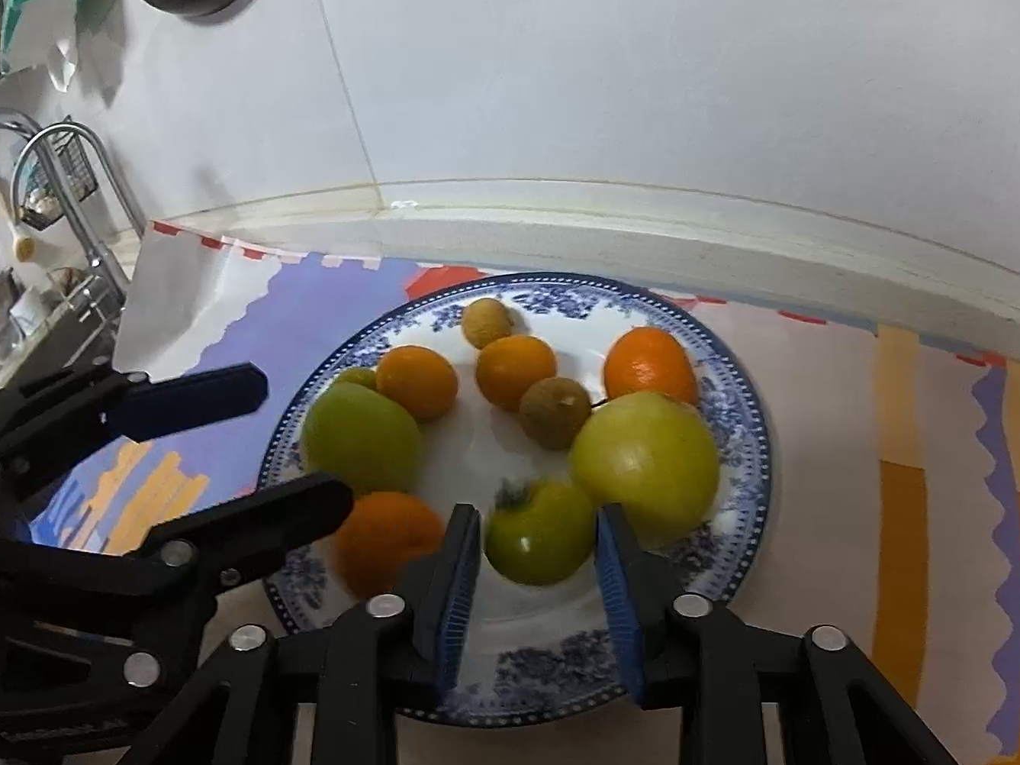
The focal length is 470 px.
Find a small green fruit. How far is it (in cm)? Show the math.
Pixel: (538, 534)
Edge pixels: (485, 532), (595, 532)
Size in the image = 595 - 485 = 110 px
True size ≈ 2.6 cm
Distance from the camera = focal length × true size / size in the image = 470 × 2.6 / 110 = 11.1 cm
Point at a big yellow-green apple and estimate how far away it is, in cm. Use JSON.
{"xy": [645, 465], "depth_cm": 13.1}
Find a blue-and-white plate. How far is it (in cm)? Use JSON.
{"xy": [735, 415], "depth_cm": 17.5}
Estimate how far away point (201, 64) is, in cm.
24.1
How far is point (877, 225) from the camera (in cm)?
17.3
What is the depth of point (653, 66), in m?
0.170
